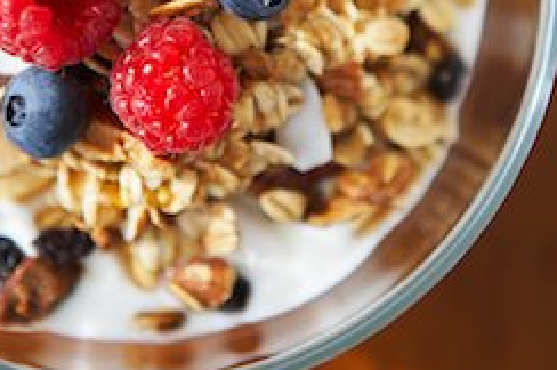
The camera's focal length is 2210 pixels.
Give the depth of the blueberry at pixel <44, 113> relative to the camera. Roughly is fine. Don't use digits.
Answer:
Thirty-two centimetres.
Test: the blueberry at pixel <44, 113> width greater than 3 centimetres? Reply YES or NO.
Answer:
NO.
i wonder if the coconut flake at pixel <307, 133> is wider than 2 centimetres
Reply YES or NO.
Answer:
NO.
